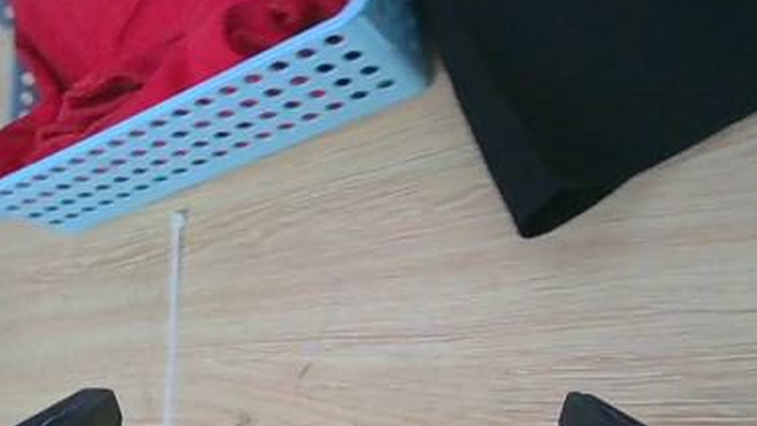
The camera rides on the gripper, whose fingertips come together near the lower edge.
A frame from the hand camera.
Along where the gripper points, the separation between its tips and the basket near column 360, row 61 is 23.8 cm.
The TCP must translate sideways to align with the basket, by 0.5 cm right.
